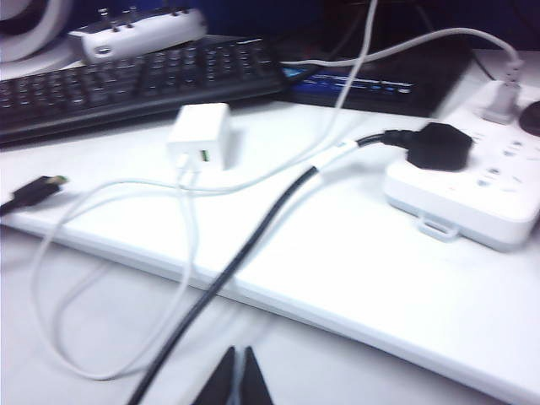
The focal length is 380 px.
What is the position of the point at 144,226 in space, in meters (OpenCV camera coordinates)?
(-0.096, 0.019, 0.282)

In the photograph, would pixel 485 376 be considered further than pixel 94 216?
No

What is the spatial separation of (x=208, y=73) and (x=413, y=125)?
22.2cm

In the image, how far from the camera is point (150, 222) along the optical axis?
0.285 meters

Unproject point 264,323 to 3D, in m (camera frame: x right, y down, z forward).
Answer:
(-0.007, 0.084, 0.264)

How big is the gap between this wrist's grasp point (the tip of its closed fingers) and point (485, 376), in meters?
0.141

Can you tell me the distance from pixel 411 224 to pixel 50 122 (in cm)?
34.9

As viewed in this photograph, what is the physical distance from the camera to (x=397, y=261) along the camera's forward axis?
23.1cm

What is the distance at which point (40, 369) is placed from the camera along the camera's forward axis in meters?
0.254

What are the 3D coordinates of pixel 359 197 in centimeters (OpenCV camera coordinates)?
(6.2, -0.3, 28.1)

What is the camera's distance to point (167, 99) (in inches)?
15.35

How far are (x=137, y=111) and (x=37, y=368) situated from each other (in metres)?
0.242

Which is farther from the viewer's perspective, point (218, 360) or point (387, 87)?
point (387, 87)

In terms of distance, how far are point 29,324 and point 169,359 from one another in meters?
0.117

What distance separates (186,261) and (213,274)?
0.021 m

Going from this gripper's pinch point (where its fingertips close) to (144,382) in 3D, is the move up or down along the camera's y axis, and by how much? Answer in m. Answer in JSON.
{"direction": "down", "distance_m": 0.059}

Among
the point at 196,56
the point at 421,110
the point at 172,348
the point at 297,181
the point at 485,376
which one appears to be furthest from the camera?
the point at 196,56

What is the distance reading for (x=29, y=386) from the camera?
244 millimetres

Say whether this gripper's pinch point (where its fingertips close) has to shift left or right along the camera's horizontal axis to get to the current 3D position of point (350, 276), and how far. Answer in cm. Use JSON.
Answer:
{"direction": "right", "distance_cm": 5.4}

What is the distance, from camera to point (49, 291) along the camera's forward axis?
11.95 inches

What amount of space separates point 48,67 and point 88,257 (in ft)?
1.369

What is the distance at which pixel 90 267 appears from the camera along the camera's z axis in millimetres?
319

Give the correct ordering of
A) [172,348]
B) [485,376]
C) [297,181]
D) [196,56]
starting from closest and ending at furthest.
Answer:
[485,376], [172,348], [297,181], [196,56]

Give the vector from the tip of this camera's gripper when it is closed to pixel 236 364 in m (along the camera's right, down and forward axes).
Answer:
(-0.015, 0.066, 0.146)

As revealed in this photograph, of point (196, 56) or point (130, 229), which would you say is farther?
point (196, 56)

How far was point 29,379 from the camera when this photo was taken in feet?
0.816

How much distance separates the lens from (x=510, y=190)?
0.749ft
